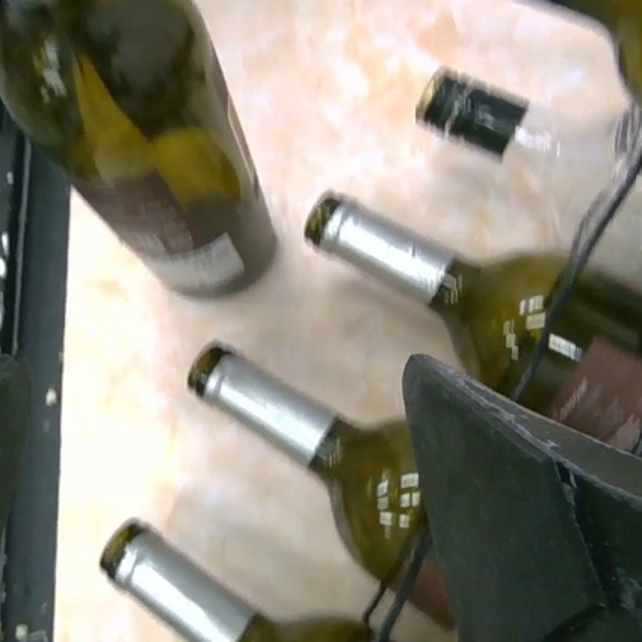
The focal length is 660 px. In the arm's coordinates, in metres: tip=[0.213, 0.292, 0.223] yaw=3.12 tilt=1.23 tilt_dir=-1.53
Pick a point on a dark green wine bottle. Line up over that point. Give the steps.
Dark green wine bottle: pixel (145, 565)
Spot straight below the gripper: (275, 449)
Gap right in the picture ≈ -0.057 m
Gap up in the picture ≈ -0.049 m
Picture right, in the arm's axes = (cos(yaw), sin(yaw)) = (cos(3.12), sin(3.12)) = (-1.000, 0.022)
Picture up, in the arm's axes = (-sin(yaw), cos(yaw)) = (-0.022, -1.000)
Move = gap right × picture right + gap up × picture up = -0.057 × (-1.000, 0.022) + (-0.049) × (-0.022, -1.000) = (0.058, 0.048) m
Target = tip + move = (0.213, 0.292) + (0.058, 0.048) = (0.271, 0.340) m
Length of the move = √(0.058² + 0.048²) = 0.075 m
Lined up already (within 0.02 m)? 0.075 ≥ 0.02, so no
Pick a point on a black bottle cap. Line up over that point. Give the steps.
Black bottle cap: pixel (466, 109)
Spot straight below the gripper: (275, 449)
Gap right in the picture ≈ 0.099 m
Gap up in the picture ≈ 0.157 m
Picture right, in the arm's axes = (cos(yaw), sin(yaw)) = (cos(3.12), sin(3.12)) = (-1.000, 0.022)
Picture up, in the arm's axes = (-sin(yaw), cos(yaw)) = (-0.022, -1.000)
Move = gap right × picture right + gap up × picture up = 0.099 × (-1.000, 0.022) + 0.157 × (-0.022, -1.000) = (-0.102, -0.155) m
Target = tip + move = (0.213, 0.292) + (-0.102, -0.155) = (0.111, 0.137) m
Length of the move = √((-0.102)² + (-0.155)²) = 0.186 m
Lined up already (within 0.02 m)? 0.186 ≥ 0.02, so no
